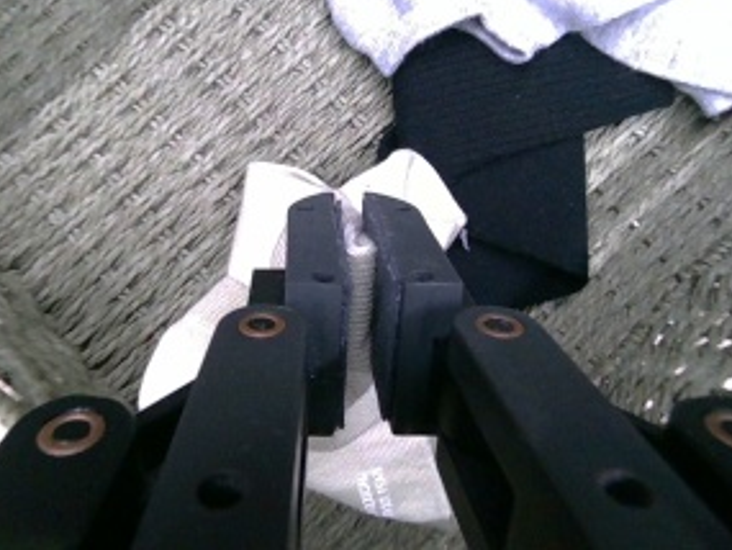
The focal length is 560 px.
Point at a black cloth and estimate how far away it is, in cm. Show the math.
Location: (494, 119)
Endpoints: (394, 105), (584, 196)
Apparent size = sqrt((584 - 394)^2 + (196 - 105)^2) = 211 px
Real size: about 7.5 cm
Depth = focal length * real size / apparent size = 560 * 7.5 / 211 = 19.9 cm
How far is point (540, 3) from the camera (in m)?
0.19
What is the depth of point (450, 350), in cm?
7.9
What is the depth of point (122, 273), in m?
0.21
